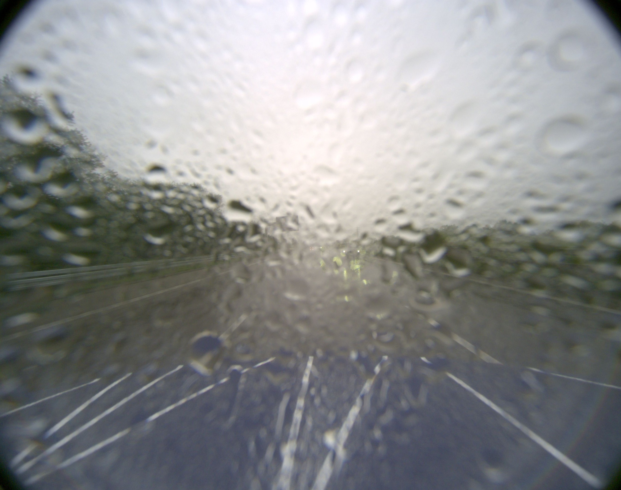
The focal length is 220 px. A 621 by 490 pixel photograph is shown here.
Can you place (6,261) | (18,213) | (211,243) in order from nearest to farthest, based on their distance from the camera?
1. (6,261)
2. (18,213)
3. (211,243)

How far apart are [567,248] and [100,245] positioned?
22323 millimetres

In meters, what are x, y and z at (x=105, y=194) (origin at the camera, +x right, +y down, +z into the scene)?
(-14.54, -3.75, 15.40)

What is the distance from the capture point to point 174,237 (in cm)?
3078

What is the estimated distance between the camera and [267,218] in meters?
53.1

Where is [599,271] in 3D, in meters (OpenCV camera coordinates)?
(7.52, 0.63, 5.69)

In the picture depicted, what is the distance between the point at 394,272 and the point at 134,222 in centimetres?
3524

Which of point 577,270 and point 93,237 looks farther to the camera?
point 93,237

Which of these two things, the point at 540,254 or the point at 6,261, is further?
the point at 6,261

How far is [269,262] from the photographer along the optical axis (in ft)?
71.6

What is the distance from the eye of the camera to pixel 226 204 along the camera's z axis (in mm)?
46710

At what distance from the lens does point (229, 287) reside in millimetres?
8846

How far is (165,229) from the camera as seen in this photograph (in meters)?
31.6

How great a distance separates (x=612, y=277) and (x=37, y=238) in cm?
2177

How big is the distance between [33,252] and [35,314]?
7468mm

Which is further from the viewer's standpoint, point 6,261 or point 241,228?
point 241,228

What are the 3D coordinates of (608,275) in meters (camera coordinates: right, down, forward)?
(7.30, 0.68, 5.36)

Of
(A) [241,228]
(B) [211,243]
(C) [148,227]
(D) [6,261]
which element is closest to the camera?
(D) [6,261]

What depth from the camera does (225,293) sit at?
790 cm

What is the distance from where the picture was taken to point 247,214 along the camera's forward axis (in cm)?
7307

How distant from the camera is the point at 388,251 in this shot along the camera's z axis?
21.4 metres

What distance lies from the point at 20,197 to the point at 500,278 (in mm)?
23876

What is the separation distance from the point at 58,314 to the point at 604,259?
14.4 m
